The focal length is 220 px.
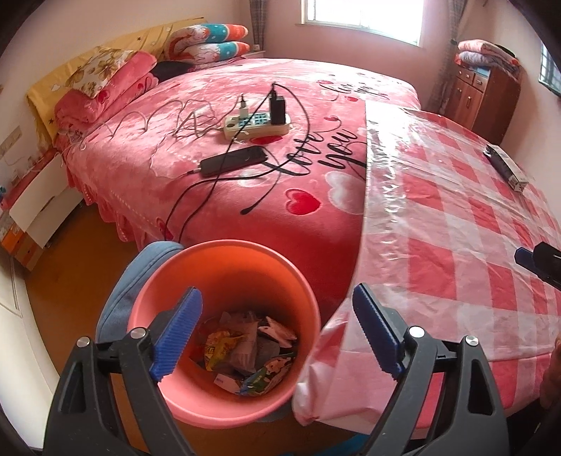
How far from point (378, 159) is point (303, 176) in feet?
0.47

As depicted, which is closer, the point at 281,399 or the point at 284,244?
the point at 281,399

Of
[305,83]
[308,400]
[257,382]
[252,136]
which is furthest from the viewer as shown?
[305,83]

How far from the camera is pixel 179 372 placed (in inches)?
9.18

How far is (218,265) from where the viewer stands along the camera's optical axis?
0.929 ft

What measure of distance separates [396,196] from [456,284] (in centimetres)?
11.5

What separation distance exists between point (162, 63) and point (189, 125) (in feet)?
4.20

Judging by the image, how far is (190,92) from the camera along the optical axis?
2.823 ft

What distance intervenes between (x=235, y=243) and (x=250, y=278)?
0.07m

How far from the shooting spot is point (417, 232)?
7.30 inches

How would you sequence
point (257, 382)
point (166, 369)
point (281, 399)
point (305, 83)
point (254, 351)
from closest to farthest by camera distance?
point (166, 369) < point (281, 399) < point (257, 382) < point (254, 351) < point (305, 83)

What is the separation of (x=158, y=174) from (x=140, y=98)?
106.7 cm

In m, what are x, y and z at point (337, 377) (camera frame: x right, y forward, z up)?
(0.040, 0.120, -0.103)

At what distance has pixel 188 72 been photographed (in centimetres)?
128.8

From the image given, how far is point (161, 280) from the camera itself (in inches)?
9.30

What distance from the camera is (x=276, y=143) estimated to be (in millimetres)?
475

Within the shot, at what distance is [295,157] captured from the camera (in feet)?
1.41

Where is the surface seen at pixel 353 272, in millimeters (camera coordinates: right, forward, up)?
(97, 273, -59)

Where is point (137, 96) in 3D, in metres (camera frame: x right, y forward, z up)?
(-0.919, 0.984, 0.853)

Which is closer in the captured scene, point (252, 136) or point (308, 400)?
point (308, 400)

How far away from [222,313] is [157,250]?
0.582 ft

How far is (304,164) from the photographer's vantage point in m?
0.41
